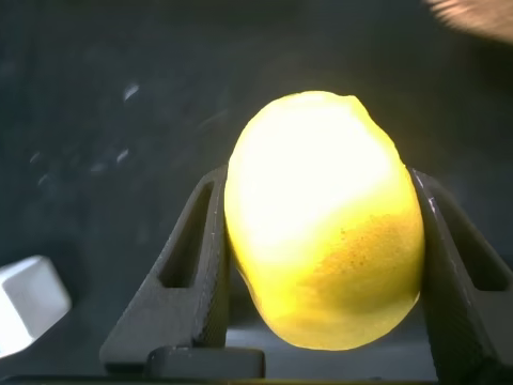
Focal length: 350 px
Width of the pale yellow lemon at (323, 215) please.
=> The span of the pale yellow lemon at (323, 215) from edge to edge is 0.059 metres.
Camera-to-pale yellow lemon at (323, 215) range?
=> The picture puts the pale yellow lemon at (323, 215) at a depth of 0.095 metres.
